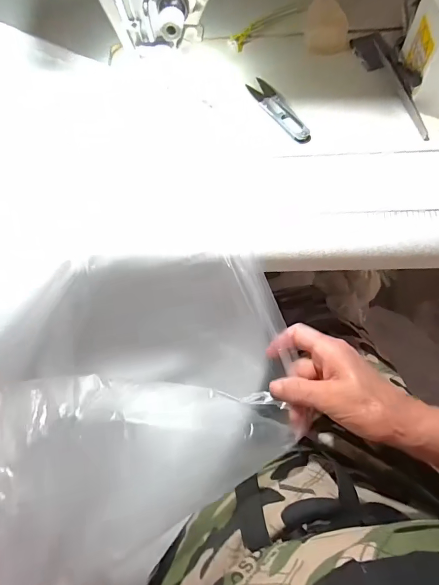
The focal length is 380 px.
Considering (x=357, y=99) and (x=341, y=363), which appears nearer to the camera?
(x=341, y=363)

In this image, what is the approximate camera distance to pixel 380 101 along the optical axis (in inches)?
15.47

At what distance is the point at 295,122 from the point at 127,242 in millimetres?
208

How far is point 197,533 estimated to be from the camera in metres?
0.333

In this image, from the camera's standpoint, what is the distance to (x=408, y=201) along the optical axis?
1.169 feet

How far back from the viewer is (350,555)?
0.711ft

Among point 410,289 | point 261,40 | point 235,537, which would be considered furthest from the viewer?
point 410,289

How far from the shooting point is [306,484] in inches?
12.74

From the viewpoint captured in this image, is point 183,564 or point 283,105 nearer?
point 183,564

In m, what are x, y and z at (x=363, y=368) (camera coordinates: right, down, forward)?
(0.115, 0.061, 0.302)

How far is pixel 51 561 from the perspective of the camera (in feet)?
1.053

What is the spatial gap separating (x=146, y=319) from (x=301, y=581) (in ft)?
0.805

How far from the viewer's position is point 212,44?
0.424m

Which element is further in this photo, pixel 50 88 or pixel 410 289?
pixel 410 289

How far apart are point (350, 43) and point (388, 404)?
38.1cm

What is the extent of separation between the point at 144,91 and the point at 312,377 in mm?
339

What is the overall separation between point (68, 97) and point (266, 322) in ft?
0.978

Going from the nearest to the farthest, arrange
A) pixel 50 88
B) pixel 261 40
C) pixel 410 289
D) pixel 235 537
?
pixel 235 537 < pixel 50 88 < pixel 261 40 < pixel 410 289

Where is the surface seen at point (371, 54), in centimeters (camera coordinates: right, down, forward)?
(16.3, -25.5, 40.3)

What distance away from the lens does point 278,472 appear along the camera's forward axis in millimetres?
350

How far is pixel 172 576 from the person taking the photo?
0.322m

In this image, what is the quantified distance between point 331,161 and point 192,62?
0.617ft

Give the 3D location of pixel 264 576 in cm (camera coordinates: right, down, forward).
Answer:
(2.8, 17.8, 23.6)
